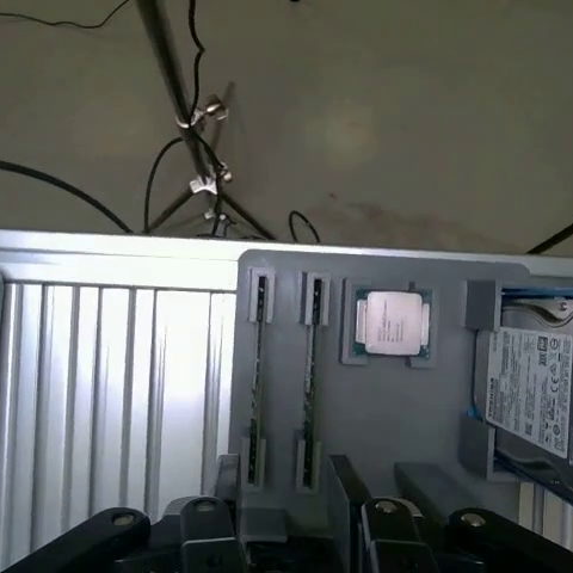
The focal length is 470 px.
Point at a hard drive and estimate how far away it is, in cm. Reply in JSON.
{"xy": [534, 381], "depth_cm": 25.9}
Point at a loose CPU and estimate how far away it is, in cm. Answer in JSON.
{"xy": [392, 324], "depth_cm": 31.4}
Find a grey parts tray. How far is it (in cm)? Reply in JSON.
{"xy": [392, 417], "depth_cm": 32.8}
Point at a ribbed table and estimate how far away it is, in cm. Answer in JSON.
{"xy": [116, 393], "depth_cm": 33.0}
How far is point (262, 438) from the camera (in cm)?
30.8
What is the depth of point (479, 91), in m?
1.22
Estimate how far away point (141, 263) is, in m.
0.33
